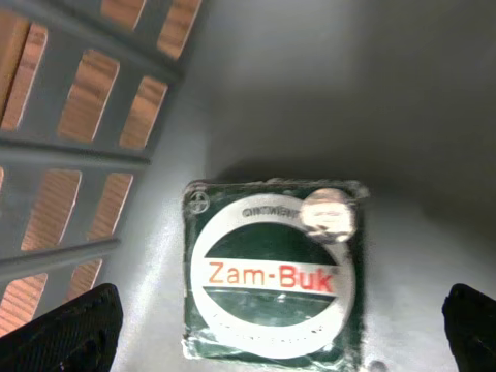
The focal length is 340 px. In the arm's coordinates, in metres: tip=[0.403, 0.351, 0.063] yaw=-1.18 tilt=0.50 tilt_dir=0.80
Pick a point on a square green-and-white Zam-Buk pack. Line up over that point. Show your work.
Square green-and-white Zam-Buk pack: pixel (275, 273)
Spot straight below the gripper: (282, 294)
Offset right in the picture ≈ -0.003 m
Offset up in the picture ≈ 0.007 m
Picture right, in the arm's axes = (cos(yaw), sin(yaw)) = (cos(-1.18), sin(-1.18)) = (0.381, -0.925)
Picture up, in the arm's axes = (-sin(yaw), cos(yaw)) = (0.925, 0.381)
Move = offset right × picture right + offset up × picture up = -0.003 × (0.381, -0.925) + 0.007 × (0.925, 0.381) = (0.005, 0.005) m
Goal = tip + move = (0.403, 0.351) + (0.005, 0.005) = (0.408, 0.356) m
Length of the move = √(0.005² + 0.005²) = 0.007 m
Lined up before the move (within 0.02 m)? 0.007 < 0.02, so yes
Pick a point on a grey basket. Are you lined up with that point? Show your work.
Grey basket: pixel (71, 155)
Spot straight below the gripper: (282, 294)
Offset right in the picture ≈ -0.059 m
Offset up in the picture ≈ 0.043 m
Picture right, in the arm's axes = (cos(yaw), sin(yaw)) = (cos(-1.18), sin(-1.18)) = (0.381, -0.925)
Picture up, in the arm's axes = (-sin(yaw), cos(yaw)) = (0.925, 0.381)
Move = offset right × picture right + offset up × picture up = -0.059 × (0.381, -0.925) + 0.043 × (0.925, 0.381) = (0.017, 0.071) m
Goal = tip + move = (0.403, 0.351) + (0.017, 0.071) = (0.420, 0.422) m
Length of the move = √(0.017² + 0.071²) = 0.073 m
Lined up (within 0.02 m)? 0.073 ≥ 0.02, so no
